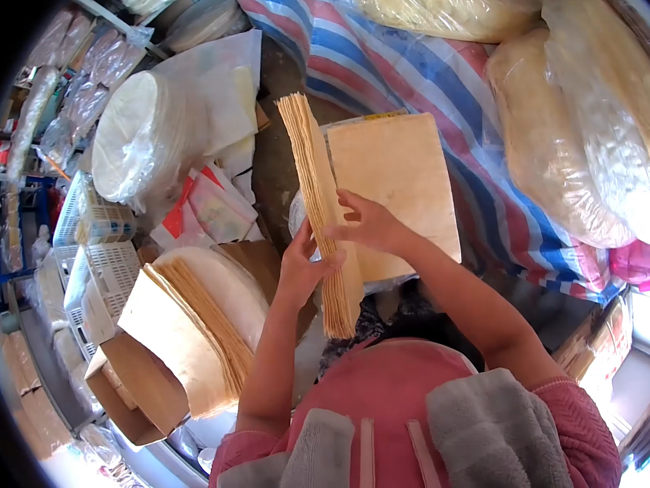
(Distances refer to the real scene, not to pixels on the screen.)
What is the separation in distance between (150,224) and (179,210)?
9.29 inches

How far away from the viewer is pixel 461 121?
0.58 meters

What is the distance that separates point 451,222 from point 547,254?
0.39m

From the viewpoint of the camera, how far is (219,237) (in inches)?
45.20

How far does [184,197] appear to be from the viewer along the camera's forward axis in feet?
3.53

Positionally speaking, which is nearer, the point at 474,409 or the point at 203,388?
the point at 474,409

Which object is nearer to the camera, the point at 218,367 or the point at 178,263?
the point at 218,367

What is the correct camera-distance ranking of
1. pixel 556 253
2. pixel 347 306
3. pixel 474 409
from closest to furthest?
pixel 474 409, pixel 347 306, pixel 556 253

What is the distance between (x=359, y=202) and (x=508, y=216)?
665 mm

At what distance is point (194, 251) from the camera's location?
2.137ft

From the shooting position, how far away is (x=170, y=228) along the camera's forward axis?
119.5 centimetres

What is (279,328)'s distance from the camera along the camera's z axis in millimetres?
333

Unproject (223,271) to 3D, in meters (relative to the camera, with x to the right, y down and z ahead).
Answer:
(-0.278, 0.074, 0.640)

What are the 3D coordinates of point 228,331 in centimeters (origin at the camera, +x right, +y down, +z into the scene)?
(-27.1, 23.8, 62.7)

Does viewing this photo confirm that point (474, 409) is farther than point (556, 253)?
No

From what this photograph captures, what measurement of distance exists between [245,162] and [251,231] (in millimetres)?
340

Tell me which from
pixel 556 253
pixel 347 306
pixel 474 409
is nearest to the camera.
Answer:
pixel 474 409

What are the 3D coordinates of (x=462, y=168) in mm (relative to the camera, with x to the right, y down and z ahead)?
(519, -296, 829)

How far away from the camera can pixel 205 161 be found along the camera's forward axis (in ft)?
3.61

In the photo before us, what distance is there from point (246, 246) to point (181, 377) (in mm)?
522

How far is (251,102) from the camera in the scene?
3.555 feet

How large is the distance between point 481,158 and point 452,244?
0.28m

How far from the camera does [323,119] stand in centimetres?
132.4
